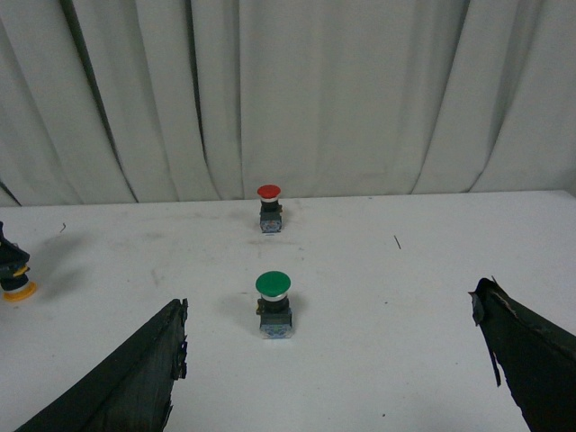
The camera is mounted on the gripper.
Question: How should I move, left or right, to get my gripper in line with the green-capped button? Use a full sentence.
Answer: Relative to the gripper, the green-capped button is on the left.

